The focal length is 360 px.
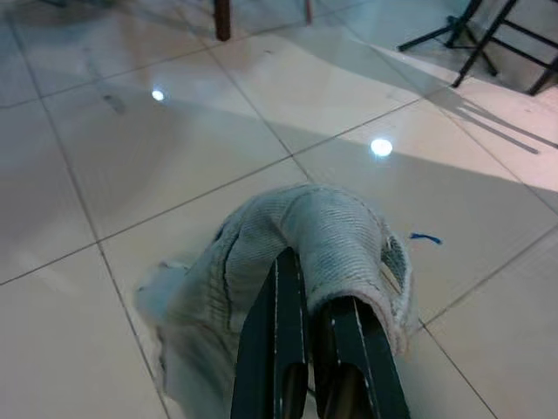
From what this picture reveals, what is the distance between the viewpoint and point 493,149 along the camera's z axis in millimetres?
1165

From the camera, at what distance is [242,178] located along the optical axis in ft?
3.376

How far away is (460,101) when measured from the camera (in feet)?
4.190

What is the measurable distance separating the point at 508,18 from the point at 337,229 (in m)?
1.589

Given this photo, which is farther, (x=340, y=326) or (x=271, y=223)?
(x=271, y=223)

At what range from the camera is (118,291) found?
2.782 ft

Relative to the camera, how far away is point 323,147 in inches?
43.89

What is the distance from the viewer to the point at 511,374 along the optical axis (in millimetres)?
826

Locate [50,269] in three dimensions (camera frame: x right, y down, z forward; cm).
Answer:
(-57.0, 15.4, 86.3)

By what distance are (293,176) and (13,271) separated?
2.467 ft

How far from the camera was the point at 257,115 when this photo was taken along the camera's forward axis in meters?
1.169

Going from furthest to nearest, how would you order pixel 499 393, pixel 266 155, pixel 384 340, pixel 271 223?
pixel 266 155 > pixel 499 393 > pixel 271 223 > pixel 384 340

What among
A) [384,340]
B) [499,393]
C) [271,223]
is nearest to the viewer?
[384,340]

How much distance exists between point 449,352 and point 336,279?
0.914 metres

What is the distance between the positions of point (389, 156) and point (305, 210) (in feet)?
3.523

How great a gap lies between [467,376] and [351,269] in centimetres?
92.6

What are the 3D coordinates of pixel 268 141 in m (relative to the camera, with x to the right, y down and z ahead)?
(-0.045, -0.201, 1.111)

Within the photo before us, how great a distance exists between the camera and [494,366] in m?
0.832

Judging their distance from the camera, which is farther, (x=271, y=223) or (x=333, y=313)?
(x=271, y=223)

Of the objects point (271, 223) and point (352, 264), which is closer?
point (352, 264)

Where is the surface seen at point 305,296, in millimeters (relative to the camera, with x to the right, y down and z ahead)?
(5, 19, 75)

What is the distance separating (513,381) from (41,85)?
1.602 metres

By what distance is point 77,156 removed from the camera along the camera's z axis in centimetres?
103.0
